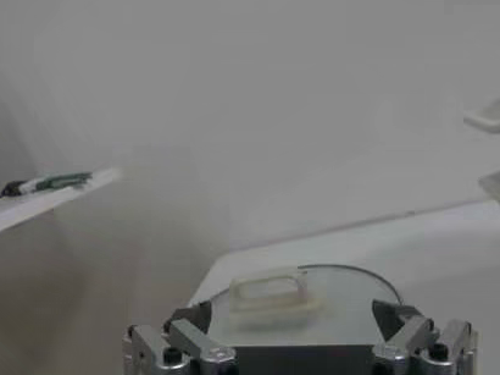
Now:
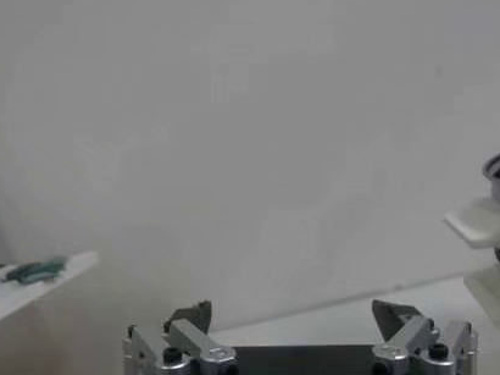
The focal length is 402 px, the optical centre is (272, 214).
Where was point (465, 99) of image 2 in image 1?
[493, 18]
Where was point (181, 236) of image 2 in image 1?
[199, 158]
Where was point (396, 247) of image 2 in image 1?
[412, 173]
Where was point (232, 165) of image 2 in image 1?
[251, 86]
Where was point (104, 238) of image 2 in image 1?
[125, 160]
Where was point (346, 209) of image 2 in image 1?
[364, 133]
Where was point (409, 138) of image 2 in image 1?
[432, 60]
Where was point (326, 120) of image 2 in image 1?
[348, 40]
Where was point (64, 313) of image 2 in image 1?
[87, 232]
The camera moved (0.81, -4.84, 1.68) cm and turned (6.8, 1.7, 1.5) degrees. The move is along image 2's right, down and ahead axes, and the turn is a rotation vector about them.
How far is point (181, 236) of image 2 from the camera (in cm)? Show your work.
Match in image 1: (199, 158)
Lens distortion: small
Without the rotation = (199, 158) rotated by (-6.8, -1.7, -1.5) degrees = (187, 208)
Parallax in y = 208 - 236 = -28 px
Pixels from centre = 208 - 214 = -6 px
Depth = (focal length * move down - pixels from centre * move ahead) / parallax = (402 * (-4.84) - (-6) * 1.68) / (-28) = (-1945.68 - (-10.08)) / (-28) = -1935.6 / (-28) = 69.1 cm
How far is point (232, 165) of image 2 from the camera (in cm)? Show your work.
Match in image 1: (251, 86)
Lens distortion: small
Without the rotation = (251, 86) rotated by (-6.8, -1.7, -1.5) degrees = (237, 137)
Parallax in y = 137 - 165 = -28 px
Pixels from centre = 137 - 214 = -77 px
Depth = (focal length * move down - pixels from centre * move ahead) / parallax = (402 * (-4.84) - (-77) * 1.68) / (-28) = (-1945.68 - (-129.36)) / (-28) = -1816.32 / (-28) = 64.9 cm
